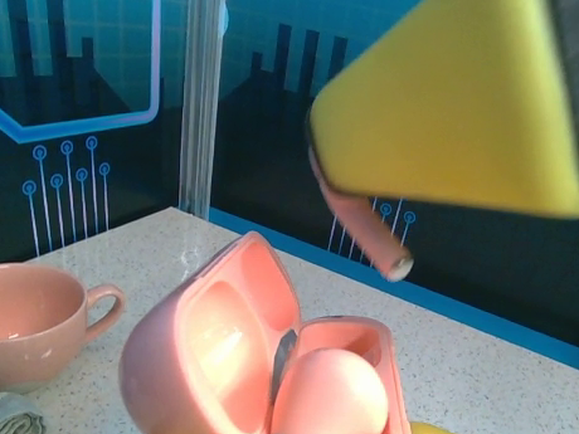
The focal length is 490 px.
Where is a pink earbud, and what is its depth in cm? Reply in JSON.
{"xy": [331, 406], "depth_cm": 5.8}
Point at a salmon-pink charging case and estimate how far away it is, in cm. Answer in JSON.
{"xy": [252, 321], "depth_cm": 7.7}
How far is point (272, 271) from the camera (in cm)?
9.3
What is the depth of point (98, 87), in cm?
60.8
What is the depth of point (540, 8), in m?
0.055
